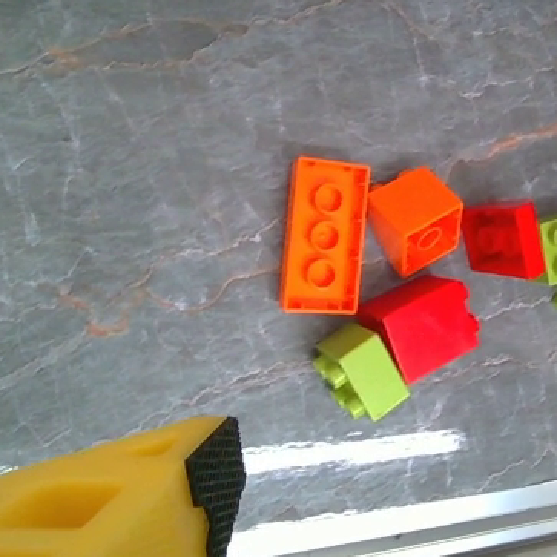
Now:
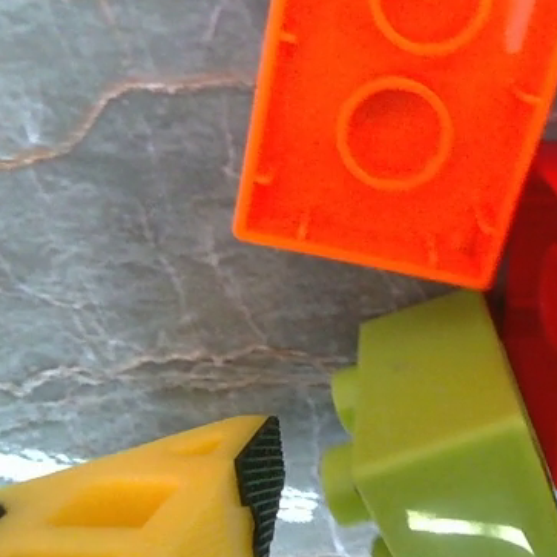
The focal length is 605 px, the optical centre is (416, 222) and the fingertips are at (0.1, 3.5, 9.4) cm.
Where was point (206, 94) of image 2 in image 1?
[258, 276]
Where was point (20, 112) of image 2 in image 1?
[199, 292]
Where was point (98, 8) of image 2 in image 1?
[225, 256]
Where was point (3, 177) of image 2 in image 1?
[192, 316]
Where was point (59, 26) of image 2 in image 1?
[213, 263]
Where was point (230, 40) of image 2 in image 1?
[263, 259]
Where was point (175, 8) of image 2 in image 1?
[248, 252]
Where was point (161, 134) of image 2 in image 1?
[244, 291]
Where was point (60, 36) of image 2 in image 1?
[214, 266]
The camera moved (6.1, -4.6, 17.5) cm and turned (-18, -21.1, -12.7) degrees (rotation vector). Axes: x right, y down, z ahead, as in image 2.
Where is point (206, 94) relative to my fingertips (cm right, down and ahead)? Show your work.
Match in image 1: (258, 276)
Lens distortion: small
Corrected for the turn = (258, 276) rotated by (18, 21.1, 12.7) degrees = (497, 72)
Shift in x = 497 - 206 = 291 px
Pixels from centre = 497 - 416 = 81 px
Depth = (focal length · move right - pixels from centre · move ahead) / shift = (605 · 6.1 - 81 · 17.5) / 291 = (3690.5 - 1417.5) / 291 = 2273 / 291 = 7.8 cm
Right of the camera = (x - centre x) · depth / focal length = (206 - 416) · 7.8 / 605 = -2.7 cm
Down from the camera = (y - centre y) · depth / focal length = (94 - 222) · 7.8 / 605 = -1.7 cm
From the fingertips = (right, down, depth) - fingertips = (-2.7, -1.7, 7.8) - (0.1, 3.5, 9.4) = (-2.8, -5.2, -1.6) cm
Is that point where the fingertips would close? no
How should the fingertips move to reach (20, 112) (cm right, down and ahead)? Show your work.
Match in image 1: (199, 292)
Lens distortion: small
Corrected for the turn = (199, 292) rotated by (18, 21.1, 12.7) degrees = (440, 77)
Shift in x = 440 - 20 = 420 px
Pixels from centre = 440 - 416 = 24 px
Depth = (focal length · move right - pixels from centre · move ahead) / shift = (605 · 6.1 - 24 · 17.5) / 420 = (3690.5 - 420) / 420 = 3270.5 / 420 = 7.8 cm
Right of the camera = (x - centre x) · depth / focal length = (20 - 416) · 7.8 / 605 = -5.1 cm
Down from the camera = (y - centre y) · depth / focal length = (112 - 222) · 7.8 / 605 = -1.4 cm
From the fingertips = (right, down, depth) - fingertips = (-5.1, -1.4, 7.8) - (0.1, 3.5, 9.4) = (-5.2, -4.9, -1.6) cm
Is that point where the fingertips would close? no
